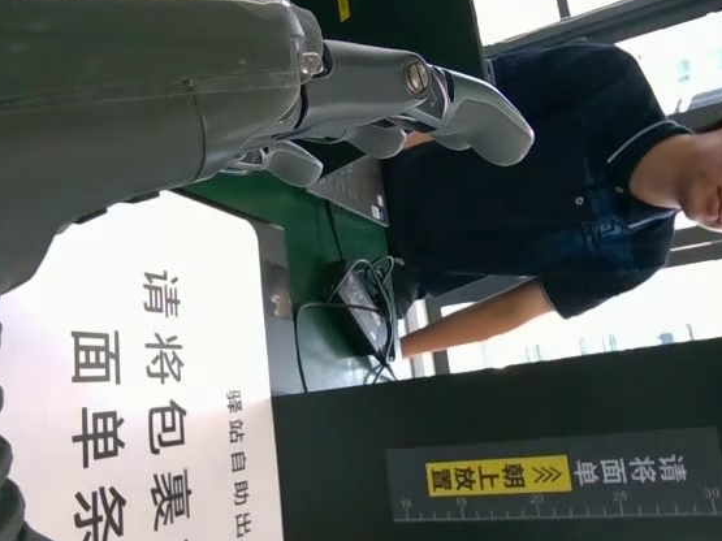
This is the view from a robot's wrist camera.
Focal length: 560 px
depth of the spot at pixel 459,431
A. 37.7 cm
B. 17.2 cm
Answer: A
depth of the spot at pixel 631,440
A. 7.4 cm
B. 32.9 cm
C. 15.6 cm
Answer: B
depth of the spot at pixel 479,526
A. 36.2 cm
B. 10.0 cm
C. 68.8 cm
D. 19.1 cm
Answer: A
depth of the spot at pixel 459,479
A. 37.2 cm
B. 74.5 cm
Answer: A
